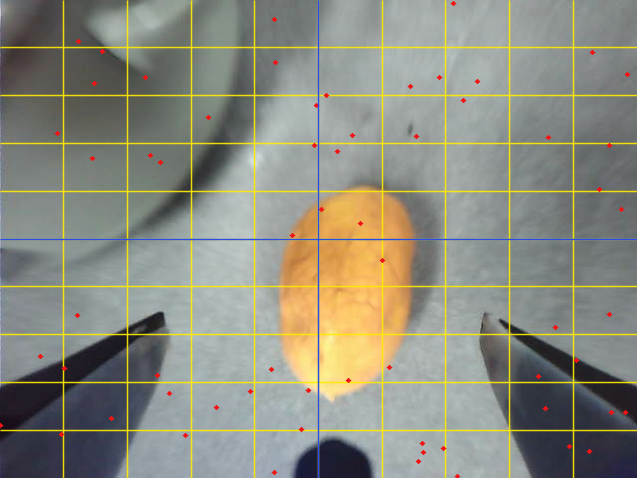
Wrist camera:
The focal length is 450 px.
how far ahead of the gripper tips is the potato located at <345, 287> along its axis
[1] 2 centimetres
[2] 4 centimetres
2
